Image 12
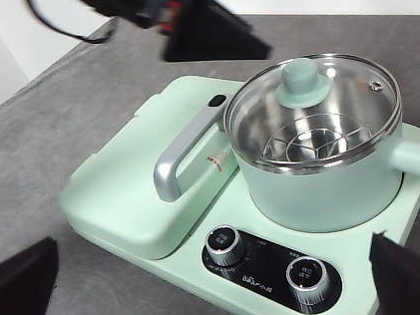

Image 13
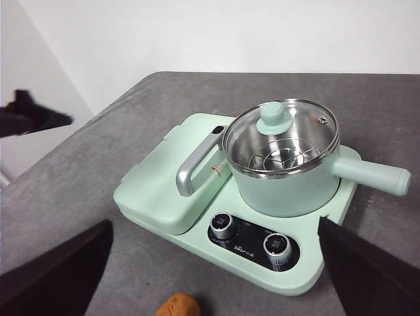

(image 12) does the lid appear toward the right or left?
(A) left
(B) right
(B) right
